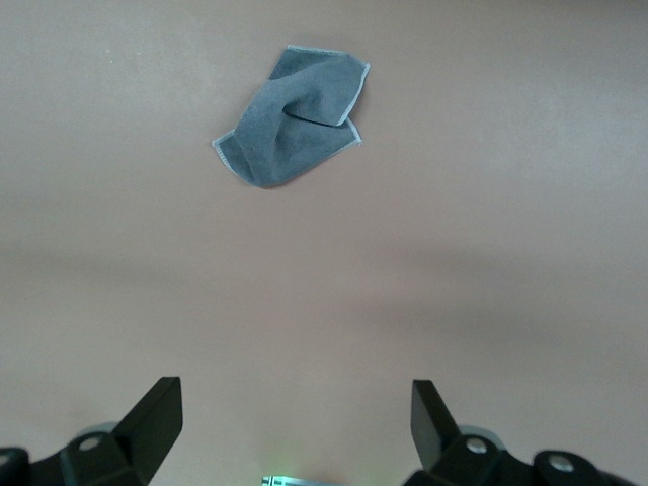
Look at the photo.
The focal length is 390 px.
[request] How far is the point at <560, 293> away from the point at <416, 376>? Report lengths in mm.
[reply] 253 mm
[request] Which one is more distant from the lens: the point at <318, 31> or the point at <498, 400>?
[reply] the point at <498, 400>
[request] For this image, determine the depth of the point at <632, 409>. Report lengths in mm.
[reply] 636 mm
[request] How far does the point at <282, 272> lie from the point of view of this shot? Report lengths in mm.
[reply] 581 mm
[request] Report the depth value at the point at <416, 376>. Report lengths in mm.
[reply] 622 mm
